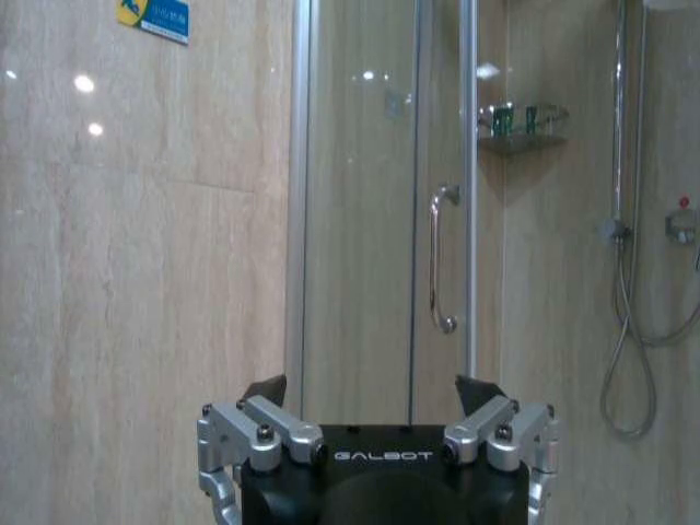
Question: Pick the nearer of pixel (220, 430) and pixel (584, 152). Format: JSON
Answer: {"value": "pixel (220, 430)"}

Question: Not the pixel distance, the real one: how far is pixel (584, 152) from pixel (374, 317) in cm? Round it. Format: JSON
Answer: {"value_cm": 90}

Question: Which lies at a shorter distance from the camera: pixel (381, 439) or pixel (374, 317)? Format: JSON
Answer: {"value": "pixel (381, 439)"}

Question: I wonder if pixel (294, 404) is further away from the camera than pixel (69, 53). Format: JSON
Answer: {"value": true}

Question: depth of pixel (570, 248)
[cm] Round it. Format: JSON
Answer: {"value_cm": 111}

